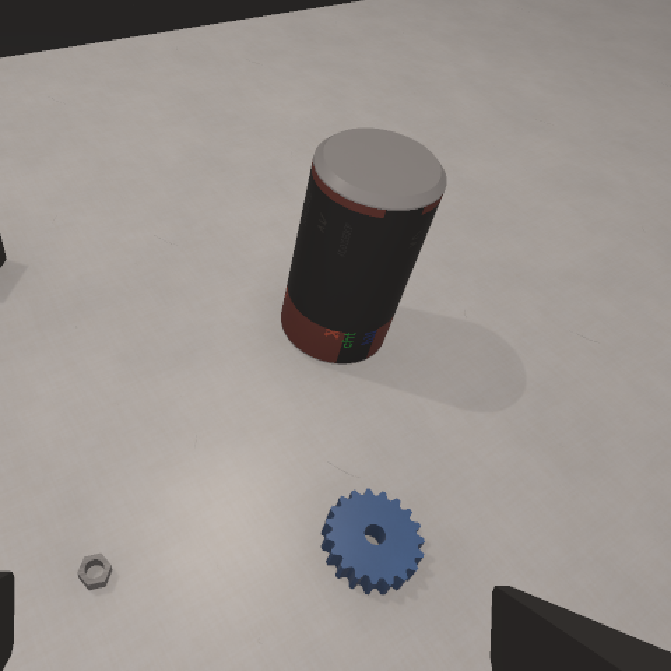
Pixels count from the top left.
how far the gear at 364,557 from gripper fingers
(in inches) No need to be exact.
approximately 7 inches
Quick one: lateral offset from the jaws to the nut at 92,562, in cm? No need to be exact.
left 7 centimeters
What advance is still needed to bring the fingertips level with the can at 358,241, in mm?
approximately 179 millimeters
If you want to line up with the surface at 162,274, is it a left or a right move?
left
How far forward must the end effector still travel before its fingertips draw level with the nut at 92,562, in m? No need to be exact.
approximately 0.15 meters
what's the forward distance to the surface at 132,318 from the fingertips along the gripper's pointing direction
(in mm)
approximately 259 millimeters
